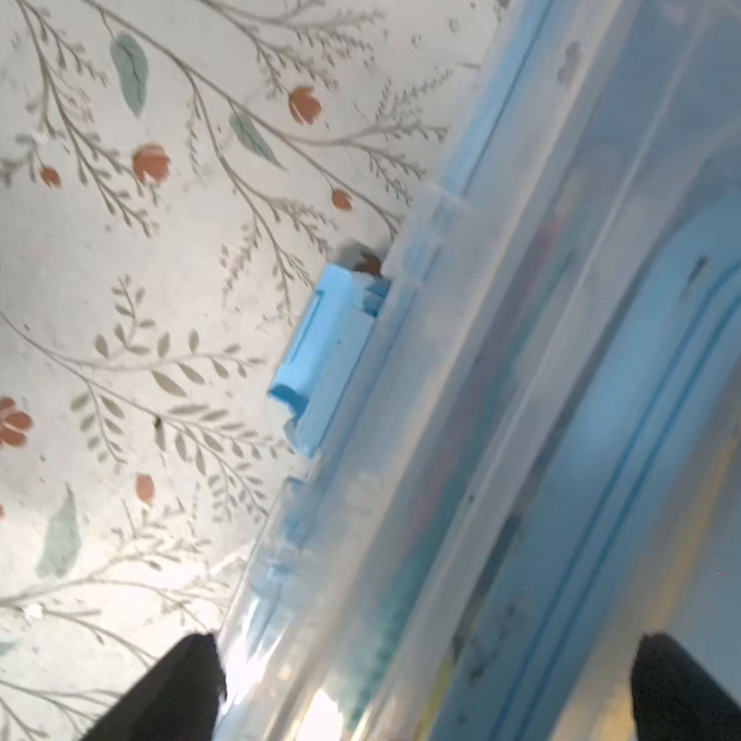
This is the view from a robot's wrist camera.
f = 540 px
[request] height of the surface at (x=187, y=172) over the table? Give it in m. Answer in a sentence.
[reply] Measured up from the table, the surface at (x=187, y=172) is at 0.000 metres.
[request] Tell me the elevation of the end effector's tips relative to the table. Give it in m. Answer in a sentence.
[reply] To bring its tips level with the table, the hand must descend 0.110 metres.
